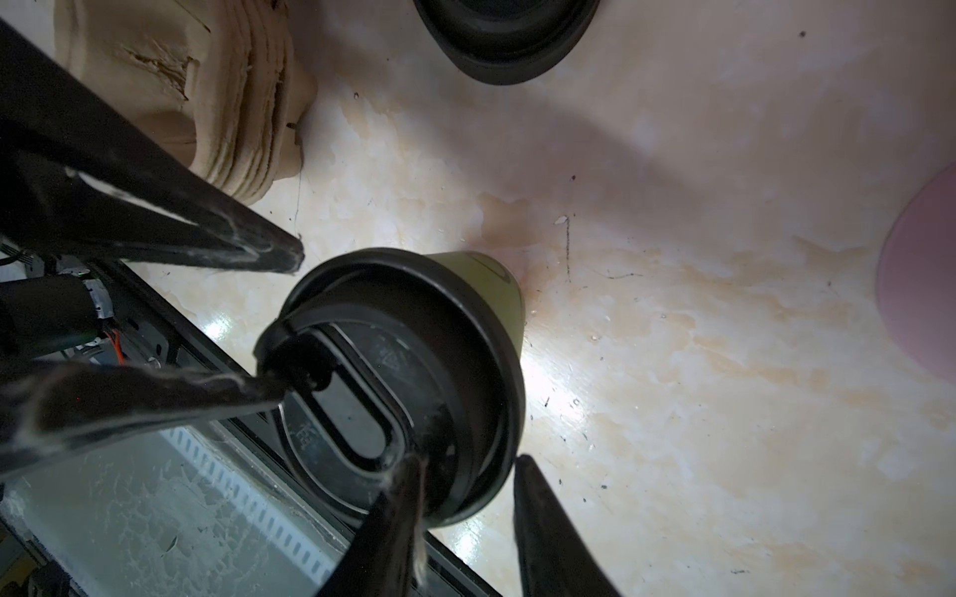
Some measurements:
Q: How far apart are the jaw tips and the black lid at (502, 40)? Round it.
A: 16 centimetres
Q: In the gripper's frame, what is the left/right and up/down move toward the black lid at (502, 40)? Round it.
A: 2 centimetres to the right; 11 centimetres up
